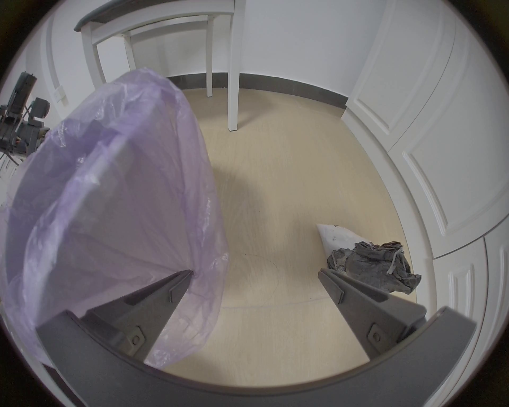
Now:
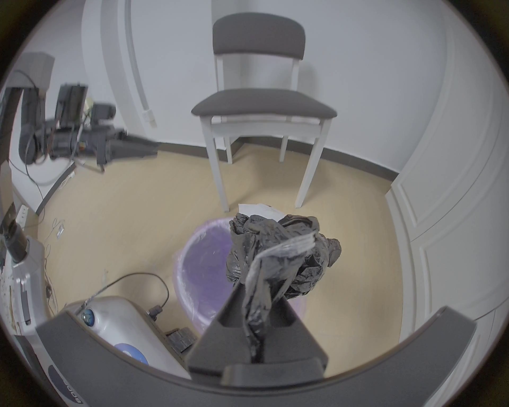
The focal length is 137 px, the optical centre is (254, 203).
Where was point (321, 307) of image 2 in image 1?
[302, 253]
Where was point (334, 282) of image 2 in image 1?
[308, 210]
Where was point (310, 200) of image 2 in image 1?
[249, 122]
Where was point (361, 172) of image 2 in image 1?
[310, 100]
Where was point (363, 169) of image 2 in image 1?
[311, 97]
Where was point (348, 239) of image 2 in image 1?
[310, 156]
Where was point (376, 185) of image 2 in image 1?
[328, 110]
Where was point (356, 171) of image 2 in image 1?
[303, 99]
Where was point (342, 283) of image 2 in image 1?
[321, 210]
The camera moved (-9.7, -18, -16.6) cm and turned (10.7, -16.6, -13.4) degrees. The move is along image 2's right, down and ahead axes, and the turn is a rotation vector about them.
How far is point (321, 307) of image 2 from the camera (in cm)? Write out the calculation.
Match in image 1: (302, 253)
Lens distortion: too large to triangulate
Estimated depth: about 36.8 cm
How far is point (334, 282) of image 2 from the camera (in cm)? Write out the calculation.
Match in image 1: (308, 210)
Lens distortion: too large to triangulate
Estimated depth: about 41.9 cm
